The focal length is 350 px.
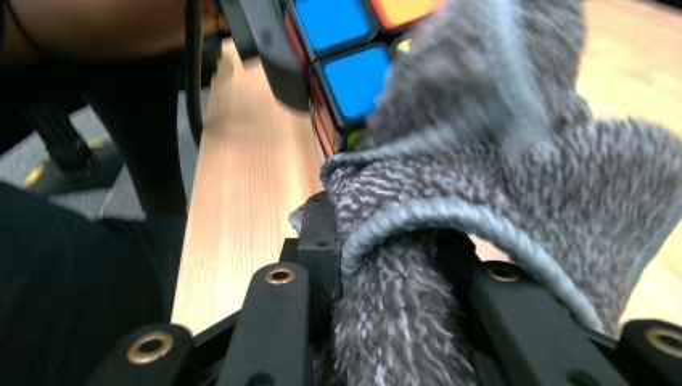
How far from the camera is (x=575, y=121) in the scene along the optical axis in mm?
69

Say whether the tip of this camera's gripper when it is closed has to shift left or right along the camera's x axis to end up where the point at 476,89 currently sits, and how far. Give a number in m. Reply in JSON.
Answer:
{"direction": "right", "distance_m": 0.019}

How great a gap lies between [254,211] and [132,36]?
0.575ft

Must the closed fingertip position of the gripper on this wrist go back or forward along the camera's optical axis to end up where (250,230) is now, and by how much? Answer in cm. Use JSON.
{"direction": "forward", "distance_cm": 10.5}

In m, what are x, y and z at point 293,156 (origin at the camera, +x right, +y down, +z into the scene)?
(-0.036, -0.028, 0.270)

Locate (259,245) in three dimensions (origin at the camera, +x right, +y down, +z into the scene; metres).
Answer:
(-0.048, 0.031, 0.209)

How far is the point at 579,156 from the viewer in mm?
68

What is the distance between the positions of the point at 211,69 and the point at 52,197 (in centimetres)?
115.7

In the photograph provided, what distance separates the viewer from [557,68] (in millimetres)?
71

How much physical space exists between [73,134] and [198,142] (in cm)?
120.7

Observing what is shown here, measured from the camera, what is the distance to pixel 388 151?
0.081m

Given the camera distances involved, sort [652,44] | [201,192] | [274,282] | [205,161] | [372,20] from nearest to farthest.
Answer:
[274,282] < [372,20] < [201,192] < [205,161] < [652,44]

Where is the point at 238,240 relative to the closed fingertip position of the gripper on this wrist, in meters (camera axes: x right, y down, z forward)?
(-0.070, 0.022, 0.099)

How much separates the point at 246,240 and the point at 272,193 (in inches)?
1.65

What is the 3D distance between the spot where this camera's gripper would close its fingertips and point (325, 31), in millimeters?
65

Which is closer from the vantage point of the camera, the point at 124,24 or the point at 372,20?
the point at 372,20

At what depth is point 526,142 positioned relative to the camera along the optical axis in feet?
0.228

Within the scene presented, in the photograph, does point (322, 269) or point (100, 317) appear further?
point (100, 317)

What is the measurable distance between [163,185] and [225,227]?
277 mm

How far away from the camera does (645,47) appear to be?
38.7 centimetres

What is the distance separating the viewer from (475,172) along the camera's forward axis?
7.3cm

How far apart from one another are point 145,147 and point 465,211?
0.423 meters

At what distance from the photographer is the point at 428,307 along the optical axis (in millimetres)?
65

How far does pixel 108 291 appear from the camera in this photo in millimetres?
204

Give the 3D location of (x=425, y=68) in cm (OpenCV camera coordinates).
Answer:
(1.8, -2.7, 7.5)

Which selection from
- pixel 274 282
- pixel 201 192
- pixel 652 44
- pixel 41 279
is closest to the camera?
pixel 274 282

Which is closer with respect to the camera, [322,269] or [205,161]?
[322,269]
